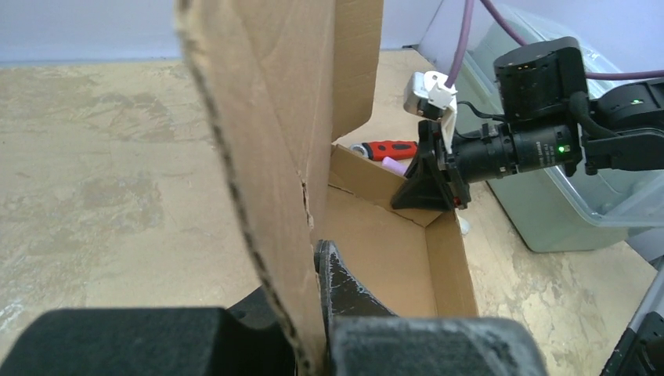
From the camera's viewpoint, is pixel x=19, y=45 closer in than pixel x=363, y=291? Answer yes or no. No
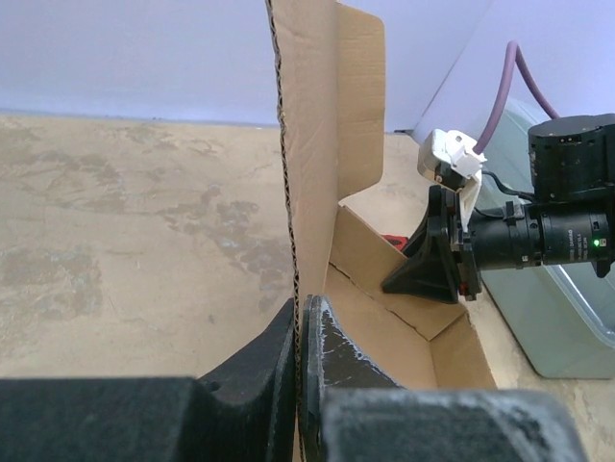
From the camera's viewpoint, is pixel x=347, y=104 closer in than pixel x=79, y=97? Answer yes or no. Yes
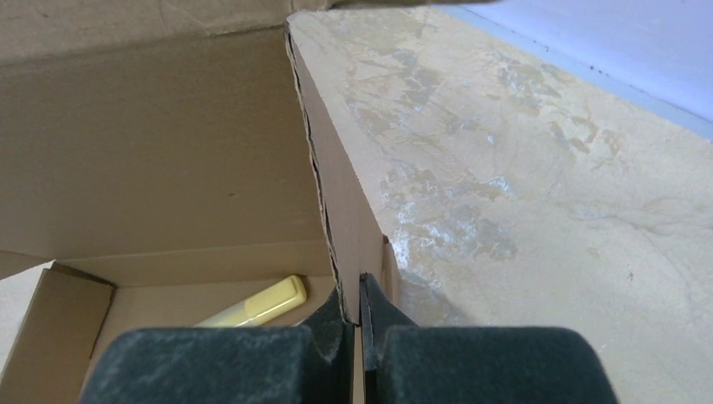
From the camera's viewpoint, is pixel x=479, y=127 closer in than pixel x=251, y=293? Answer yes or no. No
